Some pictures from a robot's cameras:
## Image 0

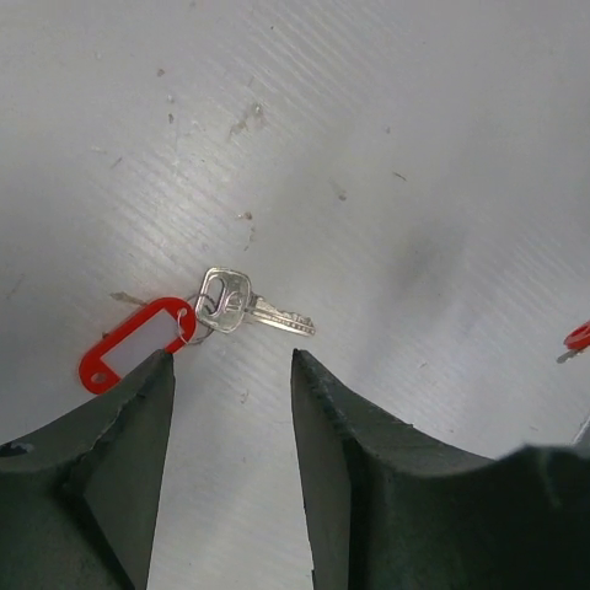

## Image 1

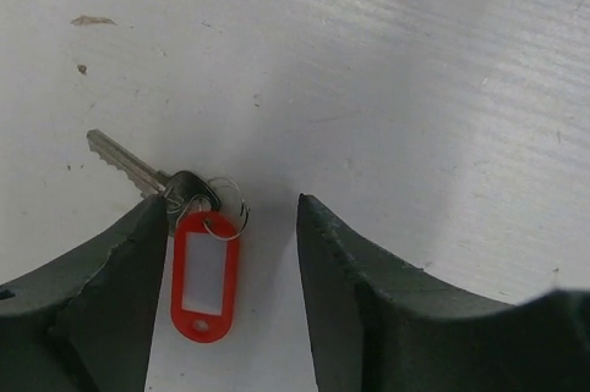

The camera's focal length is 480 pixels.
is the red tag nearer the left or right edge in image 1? left
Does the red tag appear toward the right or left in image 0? right
